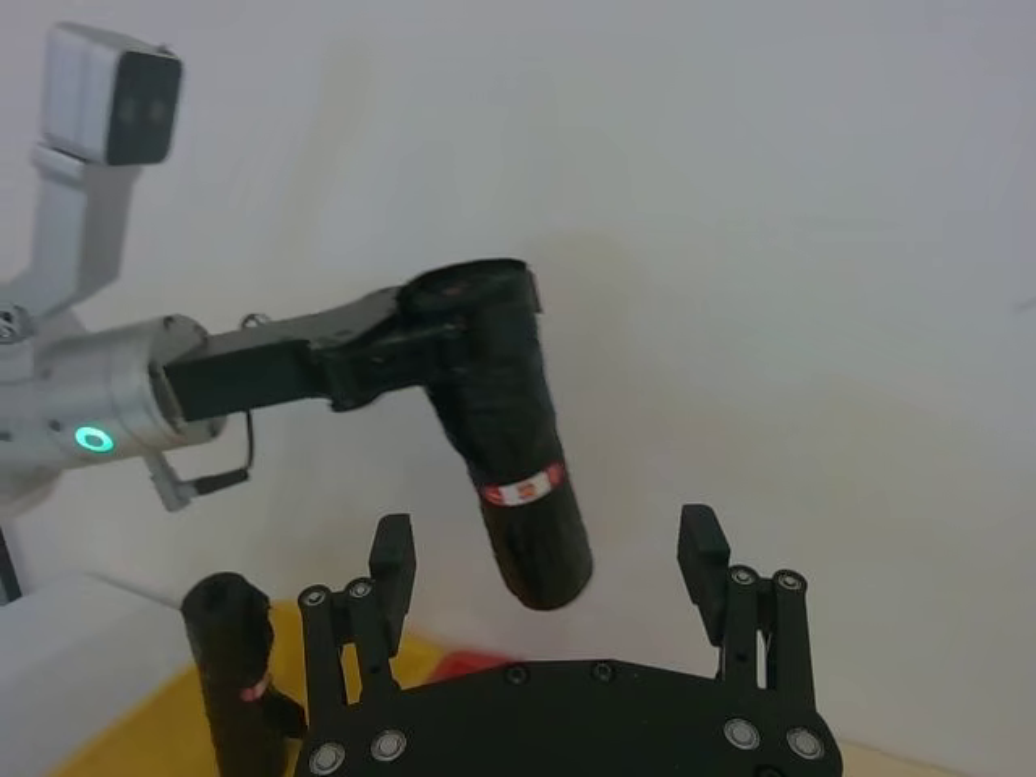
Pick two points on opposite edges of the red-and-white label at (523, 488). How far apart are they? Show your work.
True span ≈ 3.4 cm
Edge pixels: (488, 500), (564, 476)
Apparent span = sqrt((564 - 488)^2 + (500 - 476)^2) = 80 px
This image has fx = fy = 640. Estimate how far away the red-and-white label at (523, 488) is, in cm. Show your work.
Depth = focal length * true span / apparent span = 640 * 3.4 / 80 = 27.2 cm
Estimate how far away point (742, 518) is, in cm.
37.7
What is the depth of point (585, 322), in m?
0.387
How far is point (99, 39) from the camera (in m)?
0.203
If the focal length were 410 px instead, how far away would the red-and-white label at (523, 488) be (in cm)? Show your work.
Depth = focal length * true span / apparent span = 410 * 3.4 / 80 = 17.4 cm
